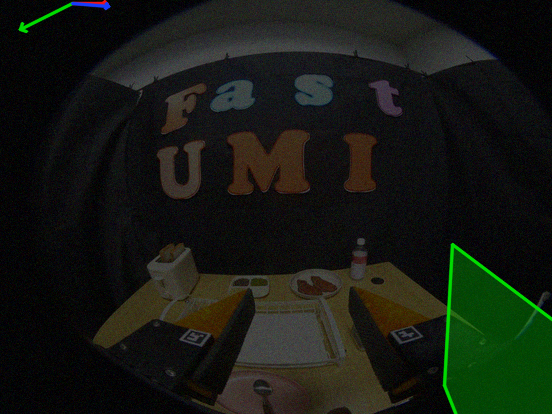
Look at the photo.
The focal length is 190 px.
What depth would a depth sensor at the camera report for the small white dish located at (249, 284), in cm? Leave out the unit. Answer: 63.7
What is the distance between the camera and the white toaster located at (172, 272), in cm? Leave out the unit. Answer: 49.8
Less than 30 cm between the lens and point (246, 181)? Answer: nope
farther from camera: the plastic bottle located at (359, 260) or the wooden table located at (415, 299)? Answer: plastic bottle
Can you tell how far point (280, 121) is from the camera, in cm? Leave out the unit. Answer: 73.3
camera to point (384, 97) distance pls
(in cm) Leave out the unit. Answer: 68.3
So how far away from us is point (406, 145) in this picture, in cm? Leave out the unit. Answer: 70.9
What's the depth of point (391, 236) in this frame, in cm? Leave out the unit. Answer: 76.6
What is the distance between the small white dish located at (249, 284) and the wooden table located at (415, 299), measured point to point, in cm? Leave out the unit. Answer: 58.7
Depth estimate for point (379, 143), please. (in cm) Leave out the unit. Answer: 72.0
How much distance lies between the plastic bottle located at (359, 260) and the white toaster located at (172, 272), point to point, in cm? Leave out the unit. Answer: 63.1
